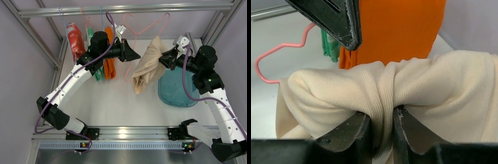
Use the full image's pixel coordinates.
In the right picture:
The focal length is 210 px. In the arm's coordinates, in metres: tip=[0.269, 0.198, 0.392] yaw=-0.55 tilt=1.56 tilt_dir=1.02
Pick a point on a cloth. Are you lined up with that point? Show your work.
Cloth: at (431, 82)
Spot straight below the gripper: (383, 101)
Offset right in the image ≈ 0.027 m
Offset up in the image ≈ 0.000 m
Image right, in the arm's axes = (cos(yaw), sin(yaw)) = (cos(-0.55), sin(-0.55)) = (0.853, -0.523)
Image up, in the arm's axes = (-sin(yaw), cos(yaw)) = (0.523, 0.853)
Move = offset right × image right + offset up × image up = 0.027 × (0.853, -0.523) + 0.000 × (0.523, 0.853) = (0.023, -0.014) m
Goal = tip + move = (0.269, 0.198) + (0.023, -0.014) = (0.292, 0.184) m
Length of the move = √(0.023² + (-0.014)²) = 0.027 m
Lined up (within 0.02 m)? 0.027 ≥ 0.02, so no
